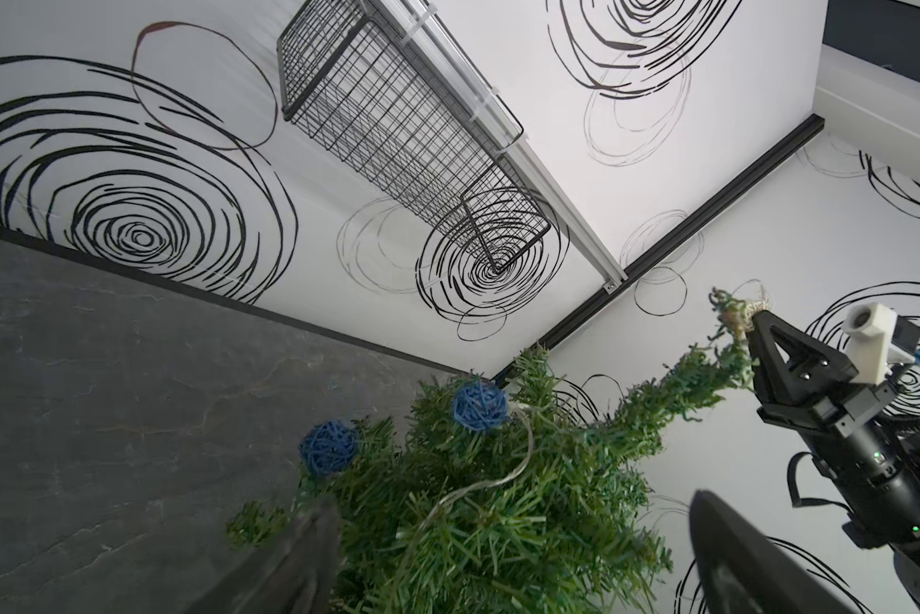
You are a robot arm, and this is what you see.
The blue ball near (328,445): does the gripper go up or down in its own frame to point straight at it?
down
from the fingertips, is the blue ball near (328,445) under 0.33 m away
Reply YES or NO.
YES
